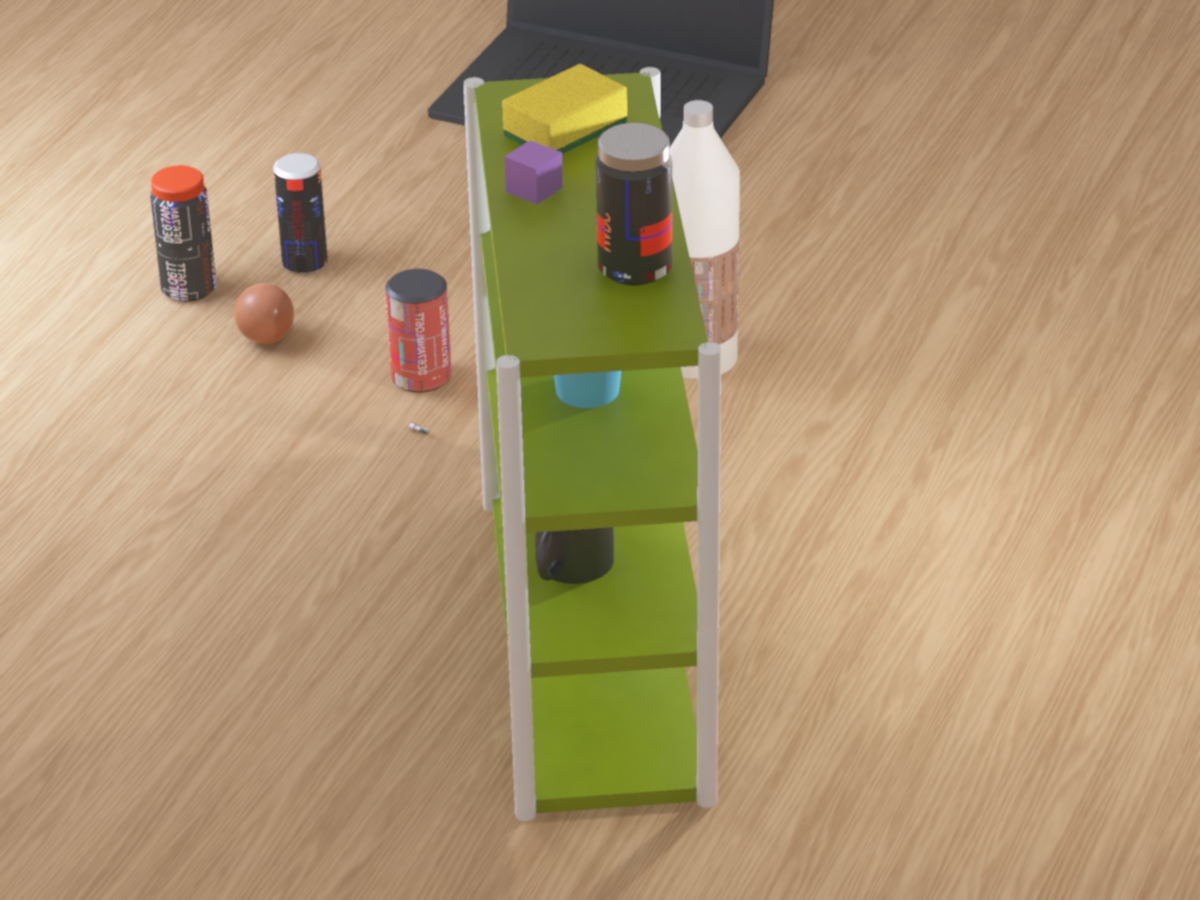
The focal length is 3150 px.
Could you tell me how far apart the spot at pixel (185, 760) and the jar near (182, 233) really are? 0.8 m.
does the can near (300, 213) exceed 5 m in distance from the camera No.
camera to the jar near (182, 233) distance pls 3.5 m.
